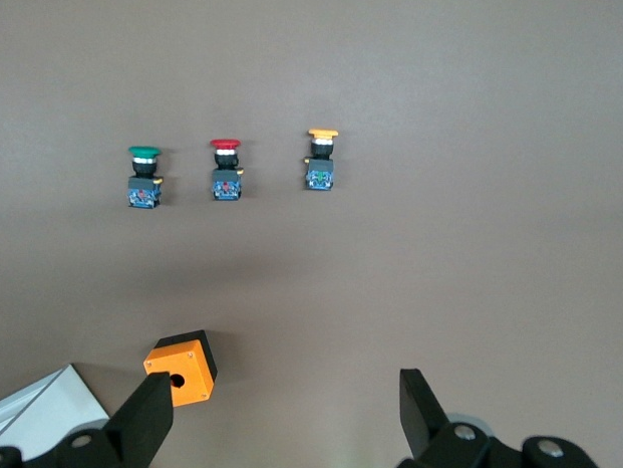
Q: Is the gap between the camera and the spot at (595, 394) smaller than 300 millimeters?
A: no
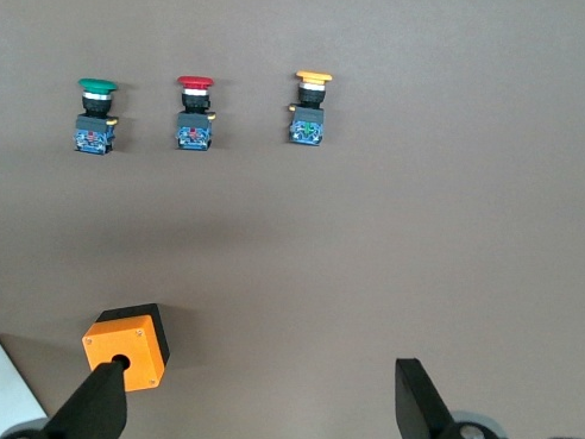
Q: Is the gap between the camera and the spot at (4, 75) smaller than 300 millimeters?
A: no
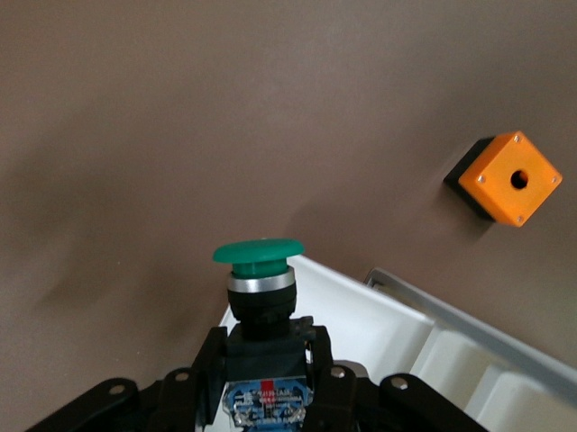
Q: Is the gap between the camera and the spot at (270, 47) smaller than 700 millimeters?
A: yes
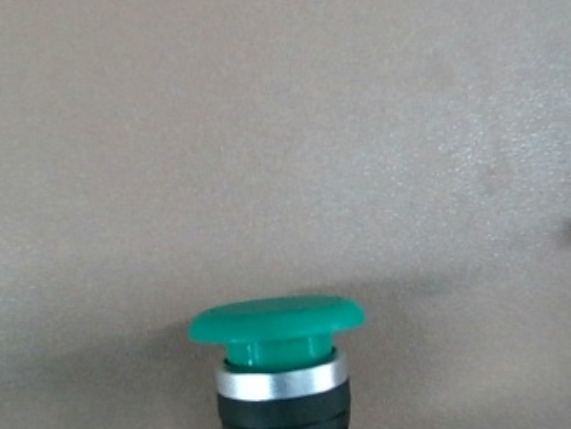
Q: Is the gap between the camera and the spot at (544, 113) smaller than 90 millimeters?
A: no
